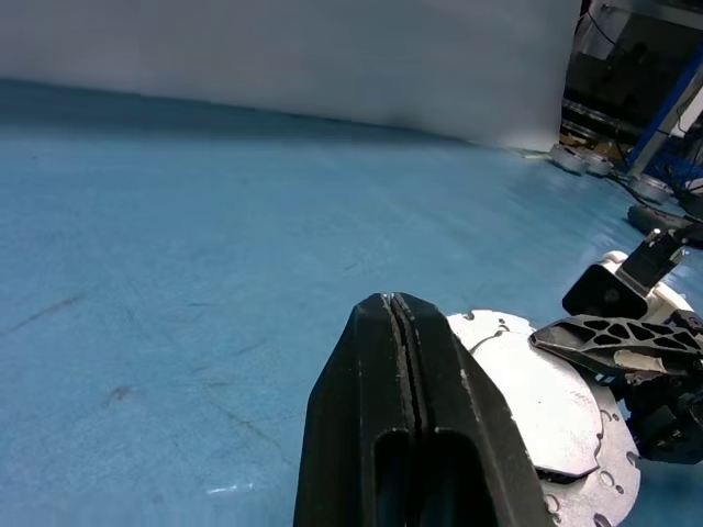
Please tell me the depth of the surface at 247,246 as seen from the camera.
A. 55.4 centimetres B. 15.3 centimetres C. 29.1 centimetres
C.
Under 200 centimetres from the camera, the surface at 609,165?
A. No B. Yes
B.
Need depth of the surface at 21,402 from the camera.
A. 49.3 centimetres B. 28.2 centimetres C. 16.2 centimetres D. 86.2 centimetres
C.
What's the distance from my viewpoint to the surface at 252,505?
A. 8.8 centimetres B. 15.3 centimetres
B.
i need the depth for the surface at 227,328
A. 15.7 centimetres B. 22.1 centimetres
B.
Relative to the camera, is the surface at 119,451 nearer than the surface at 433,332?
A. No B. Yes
A.
